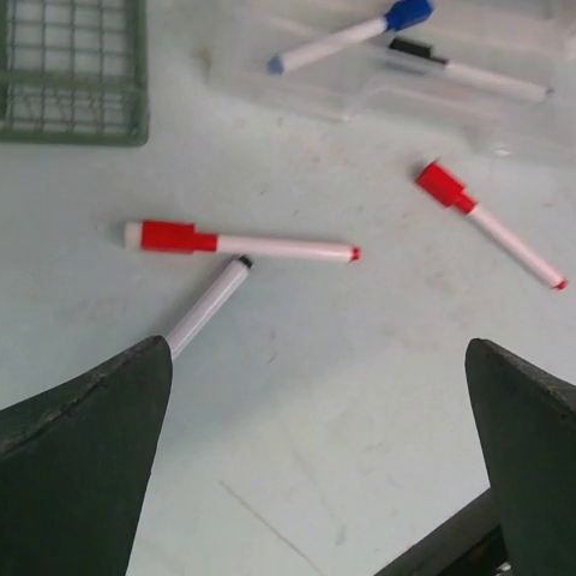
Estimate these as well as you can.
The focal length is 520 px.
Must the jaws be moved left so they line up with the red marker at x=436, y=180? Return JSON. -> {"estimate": false}
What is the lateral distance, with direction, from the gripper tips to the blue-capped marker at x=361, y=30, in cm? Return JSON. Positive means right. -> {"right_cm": 2.5}
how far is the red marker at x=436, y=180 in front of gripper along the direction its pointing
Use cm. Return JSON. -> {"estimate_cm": 14.4}
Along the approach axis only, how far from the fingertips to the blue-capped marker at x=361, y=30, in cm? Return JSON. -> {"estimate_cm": 21.1}
